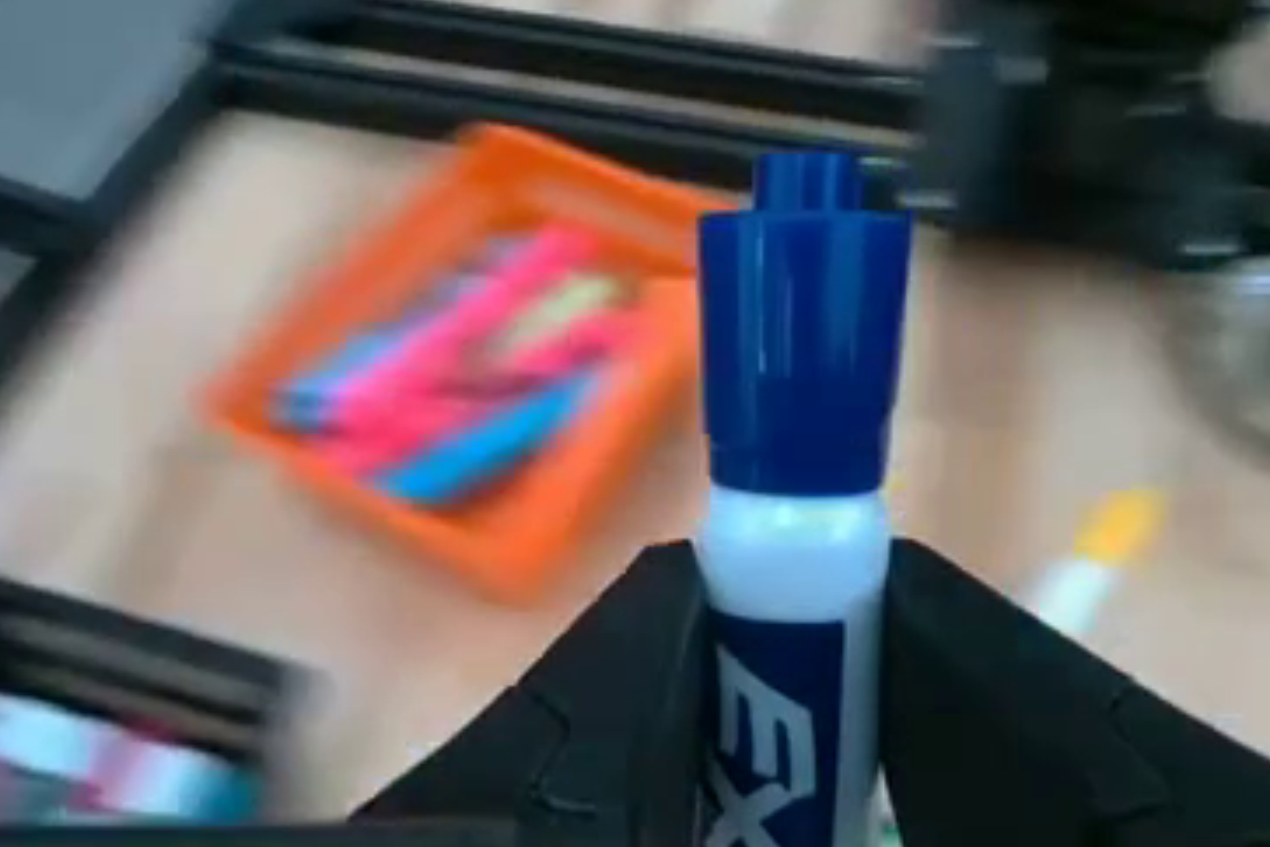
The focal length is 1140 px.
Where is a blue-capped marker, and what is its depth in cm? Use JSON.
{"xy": [802, 257], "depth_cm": 8.9}
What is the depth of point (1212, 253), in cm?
41.9
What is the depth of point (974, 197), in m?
0.44
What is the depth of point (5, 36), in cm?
204.7
